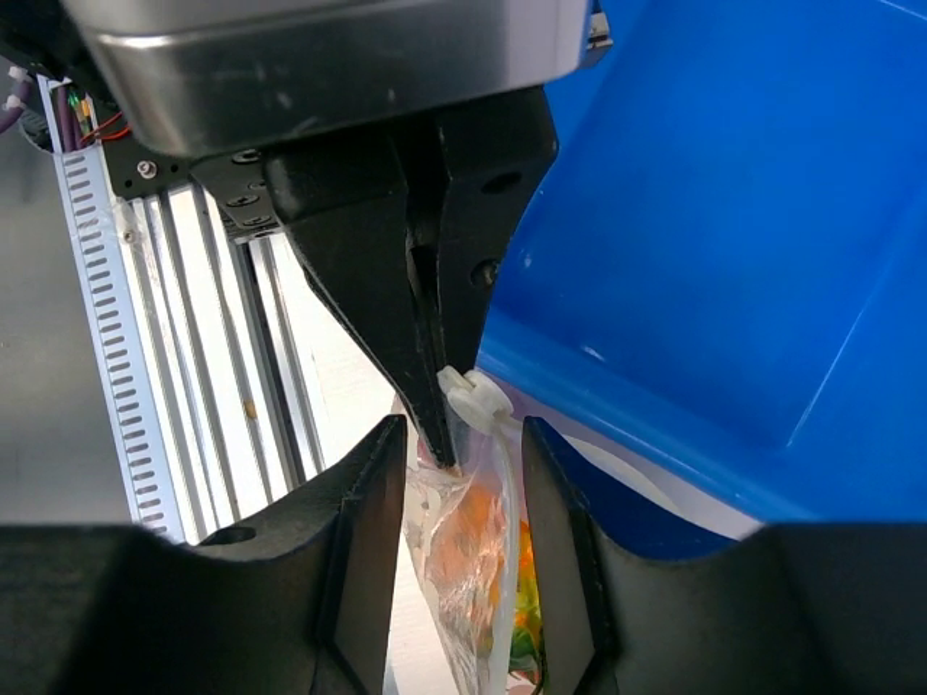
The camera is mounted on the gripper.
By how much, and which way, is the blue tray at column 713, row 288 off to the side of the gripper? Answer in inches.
6.9 in to the right
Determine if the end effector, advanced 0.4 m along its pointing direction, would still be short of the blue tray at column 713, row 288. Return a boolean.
False
